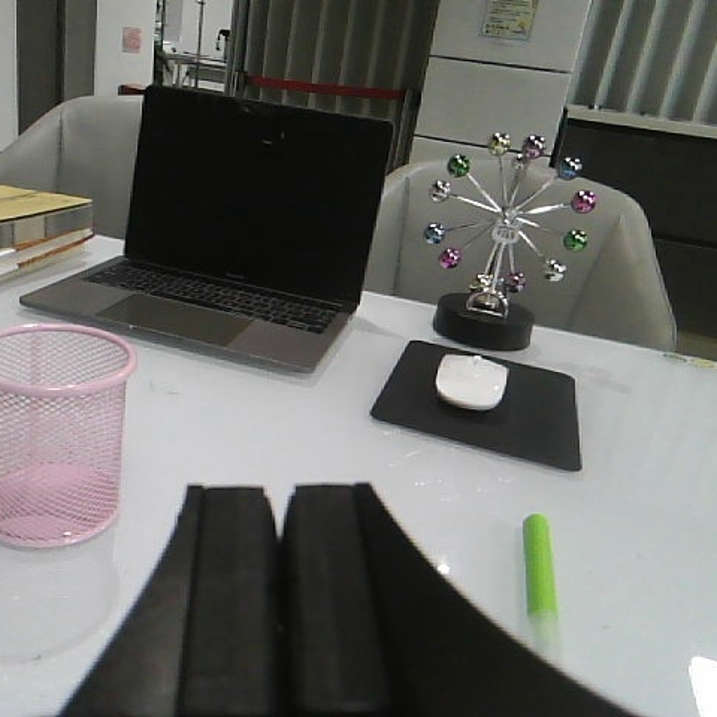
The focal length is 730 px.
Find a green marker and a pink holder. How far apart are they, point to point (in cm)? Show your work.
Green marker: at (538, 556), depth: about 42.6 cm
Pink holder: at (57, 462), depth: about 38.3 cm
Offset across the image: about 27.2 cm
Depth offset = 42.6 - 38.3 = 4.3 cm
Straight-line distance = sqrt(offset across the image^2 + depth offset^2) = sqrt(27.2^2 + 4.3^2) = 27.5 cm
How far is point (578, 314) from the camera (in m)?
0.973
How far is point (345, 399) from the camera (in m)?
0.623
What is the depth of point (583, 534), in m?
0.479
